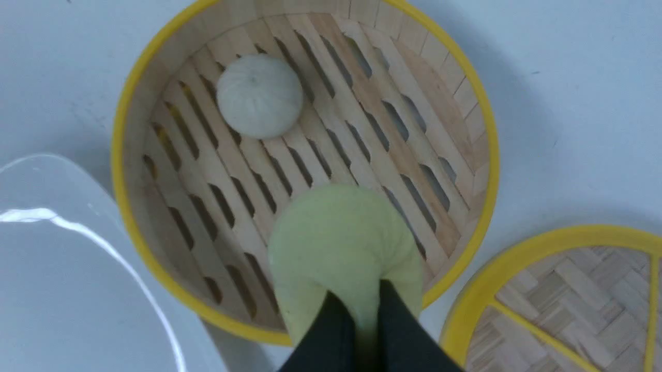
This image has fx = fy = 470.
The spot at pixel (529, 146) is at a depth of 13.4 inches.
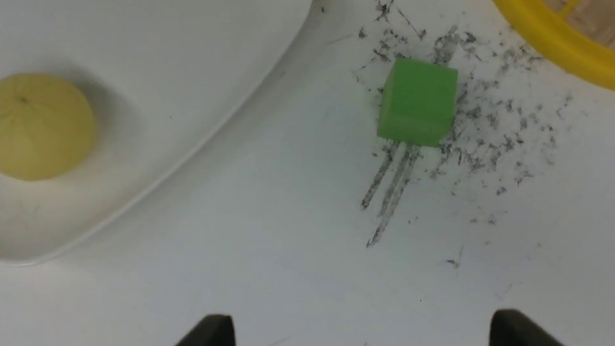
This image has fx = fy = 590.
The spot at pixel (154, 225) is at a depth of 12.5 inches.
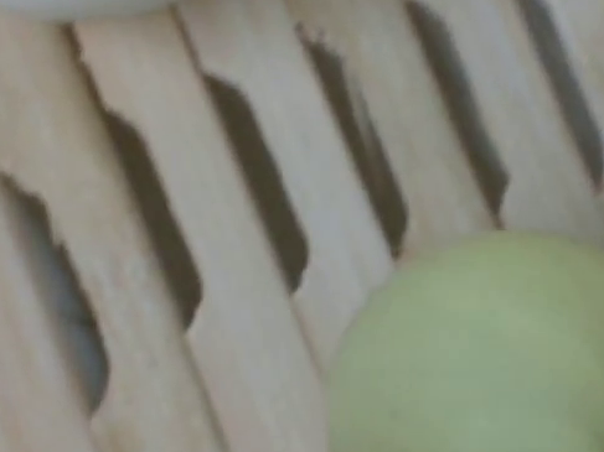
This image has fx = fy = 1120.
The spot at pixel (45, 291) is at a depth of 6.0 inches.
